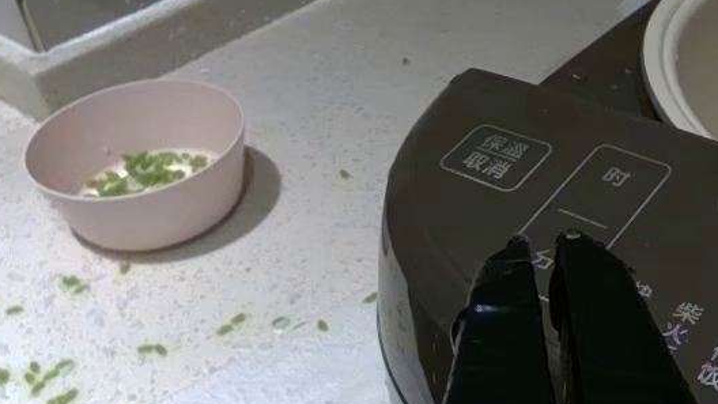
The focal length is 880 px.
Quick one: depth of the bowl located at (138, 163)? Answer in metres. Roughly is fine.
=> around 0.57 metres
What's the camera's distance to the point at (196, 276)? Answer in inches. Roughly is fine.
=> around 19 inches
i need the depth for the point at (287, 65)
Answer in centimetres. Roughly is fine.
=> around 66 centimetres
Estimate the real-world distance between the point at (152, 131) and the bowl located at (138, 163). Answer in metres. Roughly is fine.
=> around 0.02 metres
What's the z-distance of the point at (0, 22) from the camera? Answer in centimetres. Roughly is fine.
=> around 63 centimetres
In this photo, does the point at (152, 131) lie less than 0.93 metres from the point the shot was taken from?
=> yes
